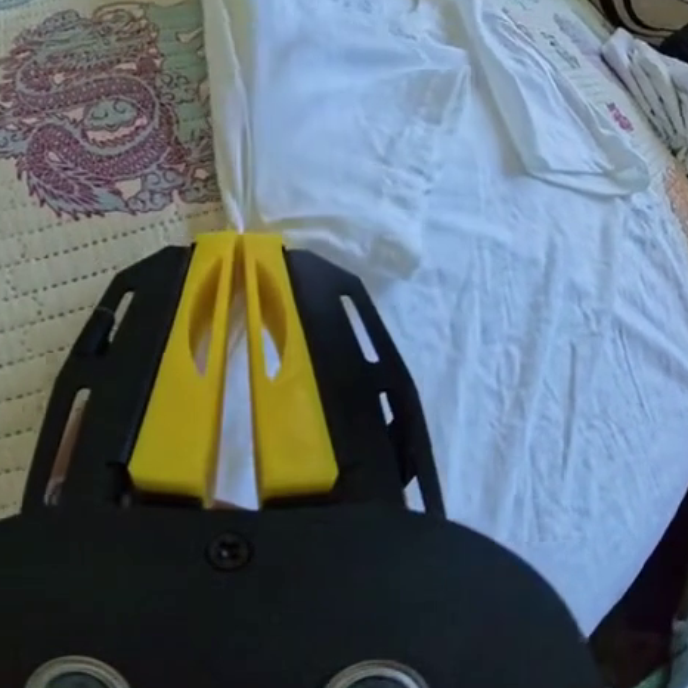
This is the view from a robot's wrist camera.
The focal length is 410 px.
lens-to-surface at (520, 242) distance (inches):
10.2
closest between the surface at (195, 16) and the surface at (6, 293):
surface at (6, 293)
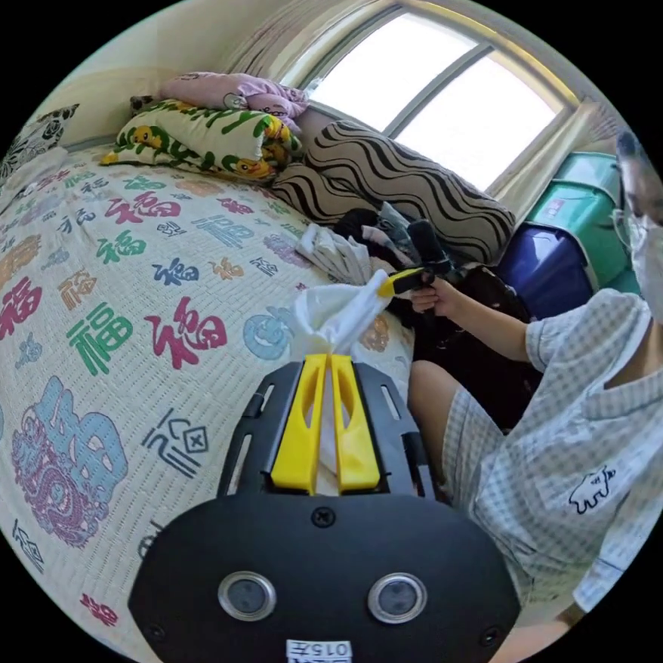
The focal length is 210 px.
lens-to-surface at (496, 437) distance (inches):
14.0
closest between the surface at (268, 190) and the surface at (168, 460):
surface at (168, 460)
